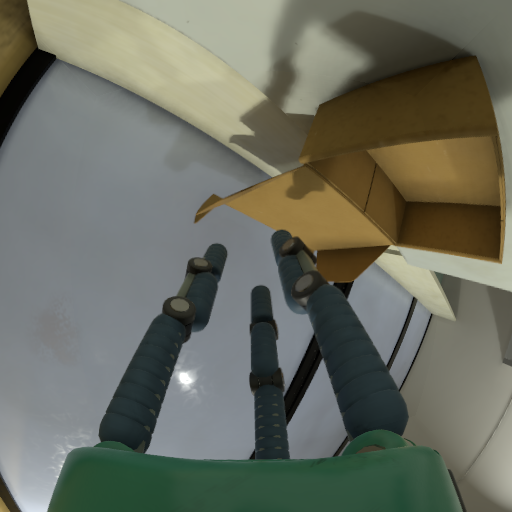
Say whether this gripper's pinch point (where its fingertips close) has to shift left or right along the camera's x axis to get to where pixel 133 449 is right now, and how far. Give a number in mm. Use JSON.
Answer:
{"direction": "left", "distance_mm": 31}

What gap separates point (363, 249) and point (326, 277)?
0.212 ft

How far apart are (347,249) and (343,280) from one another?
4.3 cm

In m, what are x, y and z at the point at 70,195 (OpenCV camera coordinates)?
(-0.250, -0.081, 0.242)

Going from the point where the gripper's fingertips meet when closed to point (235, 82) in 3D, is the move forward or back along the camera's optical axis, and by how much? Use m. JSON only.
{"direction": "forward", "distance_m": 0.032}

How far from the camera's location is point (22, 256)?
21.0 cm

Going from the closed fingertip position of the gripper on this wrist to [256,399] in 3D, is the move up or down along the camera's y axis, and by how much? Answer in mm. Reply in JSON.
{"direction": "down", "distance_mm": 64}

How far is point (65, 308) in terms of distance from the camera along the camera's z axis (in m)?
0.258

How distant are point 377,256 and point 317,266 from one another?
0.316 feet

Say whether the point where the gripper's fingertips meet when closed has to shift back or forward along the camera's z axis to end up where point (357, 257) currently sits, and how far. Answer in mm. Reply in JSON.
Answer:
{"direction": "forward", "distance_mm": 113}

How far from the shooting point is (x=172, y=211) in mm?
335

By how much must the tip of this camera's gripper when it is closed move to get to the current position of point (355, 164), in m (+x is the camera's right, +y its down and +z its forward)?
(0.090, -0.092, 0.019)

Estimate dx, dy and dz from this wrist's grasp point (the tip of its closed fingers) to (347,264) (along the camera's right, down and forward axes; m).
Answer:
(0.120, 0.001, 0.122)

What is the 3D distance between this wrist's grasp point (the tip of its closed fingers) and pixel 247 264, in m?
0.266

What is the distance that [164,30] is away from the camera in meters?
0.135

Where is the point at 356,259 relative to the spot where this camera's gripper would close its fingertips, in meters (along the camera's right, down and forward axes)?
(0.129, -0.006, 0.113)

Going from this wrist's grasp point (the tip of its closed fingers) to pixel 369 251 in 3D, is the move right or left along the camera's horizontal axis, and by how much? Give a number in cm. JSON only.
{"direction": "right", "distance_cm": 14.1}

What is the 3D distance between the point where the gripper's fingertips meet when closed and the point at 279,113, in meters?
0.184

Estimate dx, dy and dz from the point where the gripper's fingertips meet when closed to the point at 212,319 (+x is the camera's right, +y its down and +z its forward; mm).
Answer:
(-76, 104, 243)

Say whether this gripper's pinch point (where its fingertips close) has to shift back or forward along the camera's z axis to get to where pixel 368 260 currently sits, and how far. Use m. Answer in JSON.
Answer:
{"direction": "forward", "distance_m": 0.098}
